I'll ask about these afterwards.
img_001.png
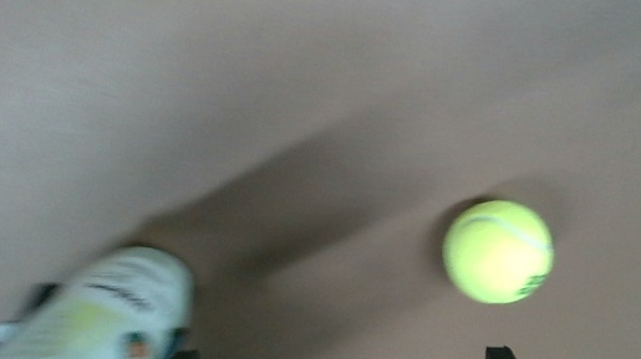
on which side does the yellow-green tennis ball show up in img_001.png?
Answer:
Right.
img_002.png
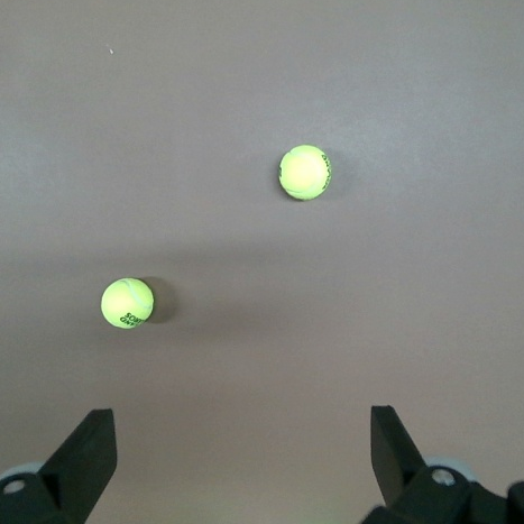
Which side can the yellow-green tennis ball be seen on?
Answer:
Left.
